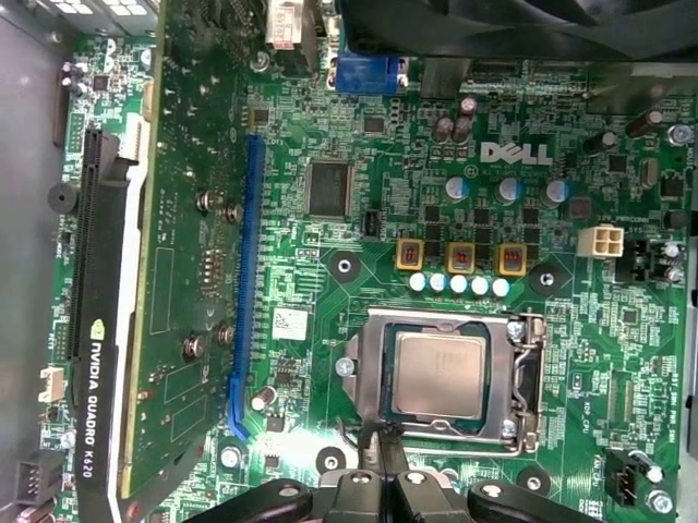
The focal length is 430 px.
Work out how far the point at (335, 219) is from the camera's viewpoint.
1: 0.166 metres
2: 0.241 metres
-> 1
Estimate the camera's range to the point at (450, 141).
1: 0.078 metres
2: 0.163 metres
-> 2
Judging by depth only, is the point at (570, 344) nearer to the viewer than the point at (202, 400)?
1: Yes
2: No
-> 2
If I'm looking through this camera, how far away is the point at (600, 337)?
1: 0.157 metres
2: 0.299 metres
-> 1
